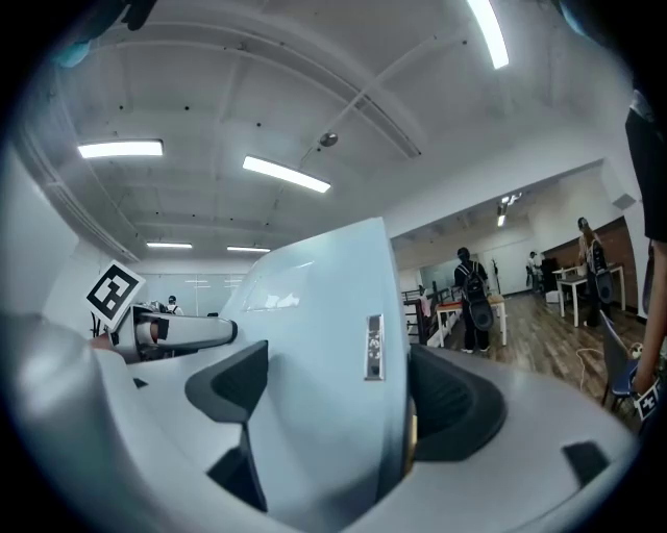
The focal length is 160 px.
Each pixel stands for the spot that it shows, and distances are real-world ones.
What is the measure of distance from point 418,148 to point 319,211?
2.896 metres

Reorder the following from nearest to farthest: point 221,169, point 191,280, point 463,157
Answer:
point 463,157 < point 221,169 < point 191,280

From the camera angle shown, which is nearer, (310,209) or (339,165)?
(339,165)

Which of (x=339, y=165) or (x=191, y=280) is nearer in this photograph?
(x=339, y=165)

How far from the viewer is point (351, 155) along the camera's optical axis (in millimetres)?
2525

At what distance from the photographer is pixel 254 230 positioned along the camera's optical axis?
14.876ft

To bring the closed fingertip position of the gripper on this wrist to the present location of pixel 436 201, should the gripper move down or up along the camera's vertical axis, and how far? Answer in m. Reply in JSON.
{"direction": "up", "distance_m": 1.119}

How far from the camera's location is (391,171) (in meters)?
2.723

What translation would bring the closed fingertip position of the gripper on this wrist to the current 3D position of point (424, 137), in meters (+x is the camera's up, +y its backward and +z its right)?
(2.237, -1.860, 1.493)

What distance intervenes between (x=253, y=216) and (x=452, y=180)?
15.375 ft

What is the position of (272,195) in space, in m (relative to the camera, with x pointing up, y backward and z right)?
(1.743, -3.392, -1.500)

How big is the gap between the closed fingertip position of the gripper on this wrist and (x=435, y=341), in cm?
331.7

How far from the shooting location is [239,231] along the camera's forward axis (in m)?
4.485

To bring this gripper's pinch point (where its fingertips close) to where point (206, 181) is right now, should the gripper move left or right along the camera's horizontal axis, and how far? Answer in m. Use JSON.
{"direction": "left", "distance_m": 2.663}

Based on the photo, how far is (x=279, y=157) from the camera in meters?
2.394

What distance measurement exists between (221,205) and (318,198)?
8.264 feet

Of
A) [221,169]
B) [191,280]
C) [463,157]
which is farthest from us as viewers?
[191,280]

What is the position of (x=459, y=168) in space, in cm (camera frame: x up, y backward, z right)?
(154.0, -179.6, 189.0)

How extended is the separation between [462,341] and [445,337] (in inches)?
16.97

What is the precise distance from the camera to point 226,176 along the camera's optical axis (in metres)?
2.519

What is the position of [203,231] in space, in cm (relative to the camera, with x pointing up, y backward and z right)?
(116.0, -403.2, -415.0)

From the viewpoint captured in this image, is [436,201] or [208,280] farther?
[208,280]

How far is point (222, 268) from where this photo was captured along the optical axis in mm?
4573

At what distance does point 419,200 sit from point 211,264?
5.953 metres

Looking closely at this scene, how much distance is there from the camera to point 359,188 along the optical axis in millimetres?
3384

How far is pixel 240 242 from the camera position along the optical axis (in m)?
4.990

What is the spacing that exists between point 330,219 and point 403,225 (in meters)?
2.180
